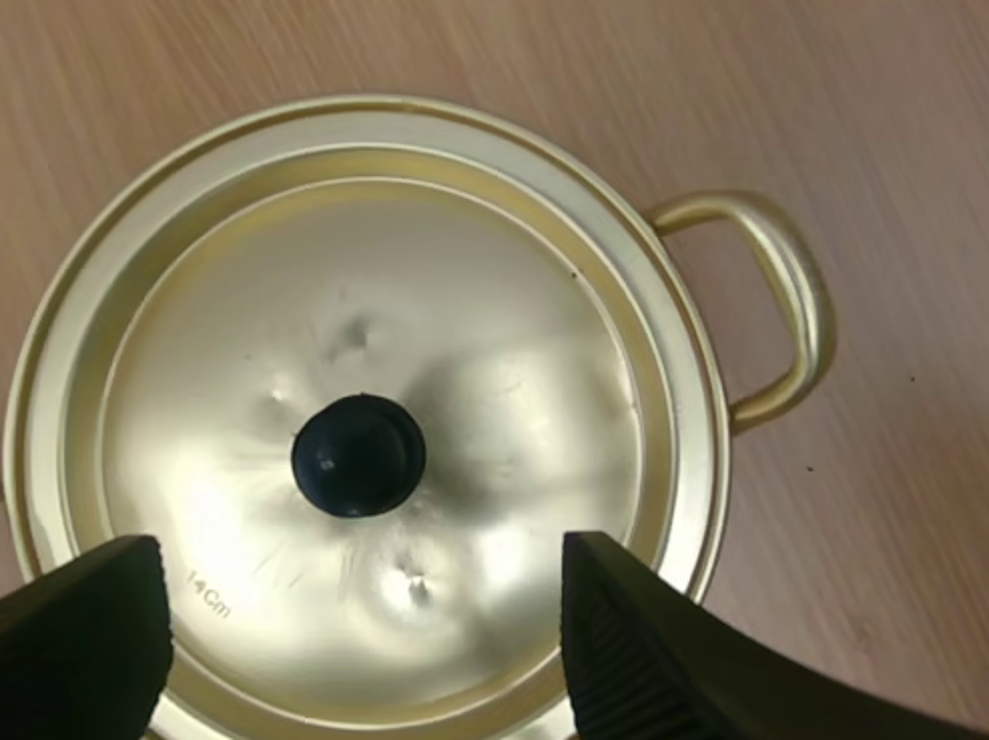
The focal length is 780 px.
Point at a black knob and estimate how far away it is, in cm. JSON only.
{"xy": [358, 454], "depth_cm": 15.9}
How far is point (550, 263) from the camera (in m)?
0.189
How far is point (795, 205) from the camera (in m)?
0.251
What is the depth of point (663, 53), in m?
0.255
